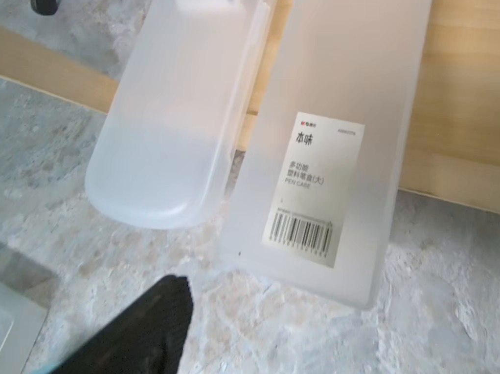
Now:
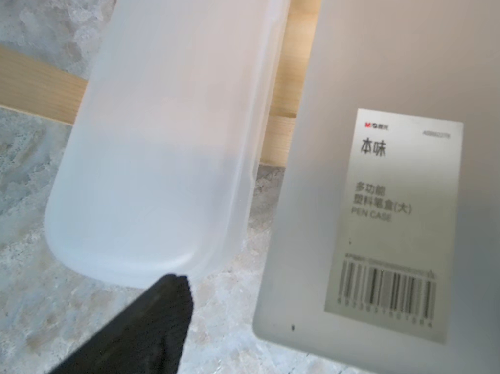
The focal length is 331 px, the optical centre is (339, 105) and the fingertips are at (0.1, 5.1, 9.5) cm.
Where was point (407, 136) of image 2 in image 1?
[327, 132]
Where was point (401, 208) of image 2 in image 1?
[317, 180]
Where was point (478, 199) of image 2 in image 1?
[368, 177]
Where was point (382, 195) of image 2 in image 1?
[306, 171]
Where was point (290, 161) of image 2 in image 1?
[249, 146]
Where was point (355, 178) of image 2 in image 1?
[290, 159]
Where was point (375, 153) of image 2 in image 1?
[304, 142]
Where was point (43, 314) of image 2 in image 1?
[91, 250]
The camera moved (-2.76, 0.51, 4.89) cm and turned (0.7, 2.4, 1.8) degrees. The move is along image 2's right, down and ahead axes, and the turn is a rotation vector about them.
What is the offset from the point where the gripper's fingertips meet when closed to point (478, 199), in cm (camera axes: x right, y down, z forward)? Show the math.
Match in image 1: (368, 177)
Lens distortion: small
With the camera's turn undone = (368, 177) rotated by (-0.7, -2.4, -1.8) degrees = (356, 180)
Disparity in x = 356 - 478 = -122 px
Pixels from centre = 356 - 339 = 17 px
Depth = (focal length * move right - pixels from centre * move ahead) / disparity = (331 * (-2.76) - 17 * 4.89) / (-122) = (-913.56 - 83.13) / (-122) = -996.69 / (-122) = 8.2 cm
Right of the camera = (x - centre x) * depth / focal length = (478 - 339) * 8.2 / 331 = 3.4 cm
Down from the camera = (y - centre y) * depth / focal length = (199 - 105) * 8.2 / 331 = 2.3 cm
Offset = (right, down, depth) - fingertips = (3.4, 2.3, 8.2) - (0.1, 5.1, 9.5) = (3.3, -2.8, -1.3) cm
If I closed now, would that point be between the fingertips? no
